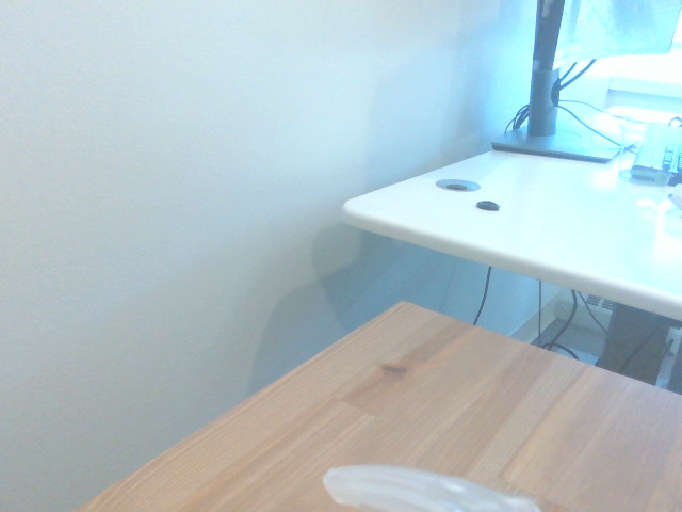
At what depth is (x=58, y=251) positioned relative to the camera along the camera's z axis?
2.176 feet

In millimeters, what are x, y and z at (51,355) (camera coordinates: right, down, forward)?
(-304, 98, 692)

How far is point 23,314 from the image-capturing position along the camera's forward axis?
0.65m

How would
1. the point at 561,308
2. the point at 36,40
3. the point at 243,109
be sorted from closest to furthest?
the point at 36,40 < the point at 243,109 < the point at 561,308

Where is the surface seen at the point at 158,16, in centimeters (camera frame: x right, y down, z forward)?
(-18.7, -25.8, 67.8)

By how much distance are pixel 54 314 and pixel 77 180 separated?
0.468ft

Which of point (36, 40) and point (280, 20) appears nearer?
point (36, 40)

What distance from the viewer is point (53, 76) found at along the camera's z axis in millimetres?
610

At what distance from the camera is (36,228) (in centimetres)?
63.9

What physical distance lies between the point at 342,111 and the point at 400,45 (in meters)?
0.17

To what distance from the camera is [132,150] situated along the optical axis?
27.55 inches

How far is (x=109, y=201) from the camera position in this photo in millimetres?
693

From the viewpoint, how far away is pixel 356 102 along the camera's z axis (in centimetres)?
99.3

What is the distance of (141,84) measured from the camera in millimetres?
685

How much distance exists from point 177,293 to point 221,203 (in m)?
0.13

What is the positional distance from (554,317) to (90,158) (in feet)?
5.58

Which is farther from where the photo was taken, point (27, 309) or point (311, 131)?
point (311, 131)
